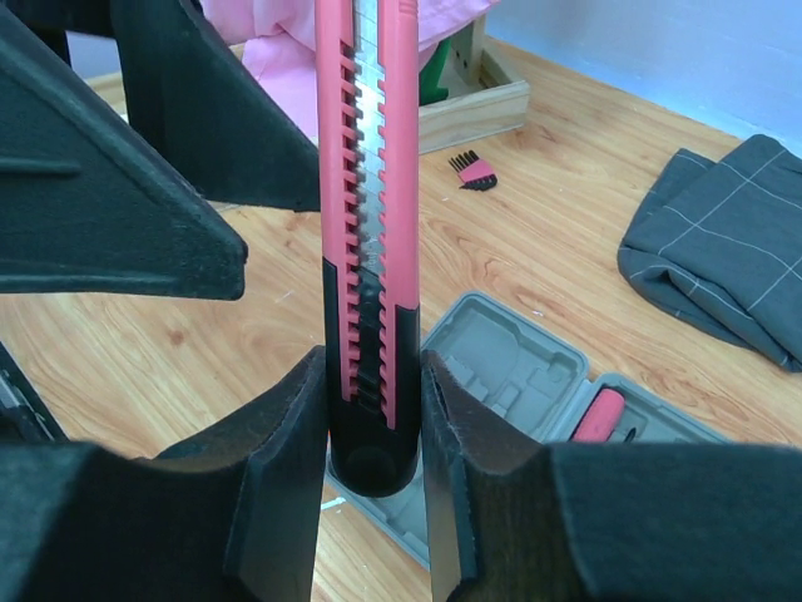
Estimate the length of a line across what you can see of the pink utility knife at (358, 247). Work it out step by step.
Physical size ~ 2.3 cm
Endpoints: (324, 248), (418, 246)
Apparent size = sqrt((418 - 324)**2 + (248 - 246)**2) = 94 px
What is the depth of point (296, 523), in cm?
8.6
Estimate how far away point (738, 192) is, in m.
0.494
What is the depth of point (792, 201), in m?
0.483
